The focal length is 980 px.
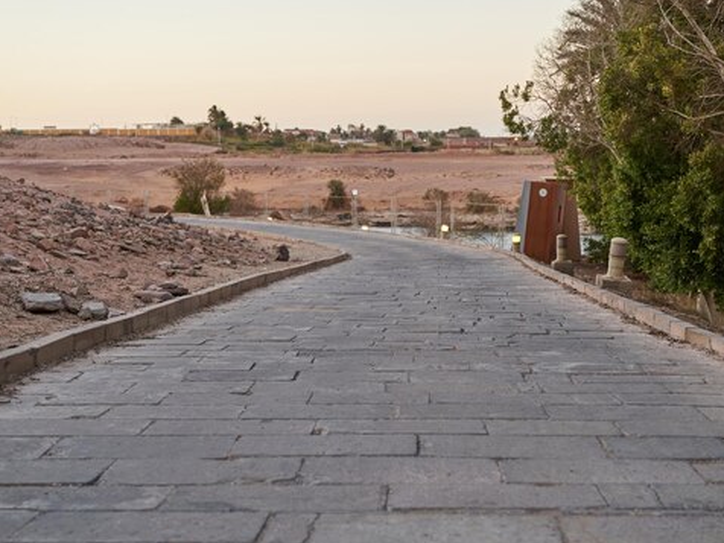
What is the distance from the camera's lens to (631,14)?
21361mm

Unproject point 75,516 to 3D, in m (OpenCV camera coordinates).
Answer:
(-1.19, 1.02, 4.08)

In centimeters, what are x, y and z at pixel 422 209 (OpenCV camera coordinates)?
(428, -443, 6934)

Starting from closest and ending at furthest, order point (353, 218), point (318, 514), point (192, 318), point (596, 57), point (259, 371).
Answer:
point (318, 514) < point (259, 371) < point (192, 318) < point (596, 57) < point (353, 218)

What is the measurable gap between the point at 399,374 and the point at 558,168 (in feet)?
82.1

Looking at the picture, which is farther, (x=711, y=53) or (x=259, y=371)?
(x=711, y=53)

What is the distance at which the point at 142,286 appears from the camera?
520 inches

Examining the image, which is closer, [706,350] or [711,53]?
[706,350]

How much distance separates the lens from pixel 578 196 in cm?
2893

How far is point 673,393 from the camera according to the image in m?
6.89

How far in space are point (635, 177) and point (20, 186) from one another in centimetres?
1300

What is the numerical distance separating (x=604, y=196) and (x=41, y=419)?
2165cm

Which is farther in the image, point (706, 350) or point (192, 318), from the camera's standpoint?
point (192, 318)

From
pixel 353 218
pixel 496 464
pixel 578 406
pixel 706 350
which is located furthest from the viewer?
pixel 353 218

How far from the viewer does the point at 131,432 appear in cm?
561

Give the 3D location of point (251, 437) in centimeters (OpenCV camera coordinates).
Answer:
(-61, 92, 545)

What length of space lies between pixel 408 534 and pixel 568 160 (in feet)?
86.1

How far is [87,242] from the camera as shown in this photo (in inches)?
614

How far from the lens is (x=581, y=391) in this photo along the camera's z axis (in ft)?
22.6

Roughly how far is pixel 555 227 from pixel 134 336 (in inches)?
830

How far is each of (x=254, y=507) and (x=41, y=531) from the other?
0.85m

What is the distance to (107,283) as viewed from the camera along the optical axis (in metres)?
12.9

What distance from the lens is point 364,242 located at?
33891 mm
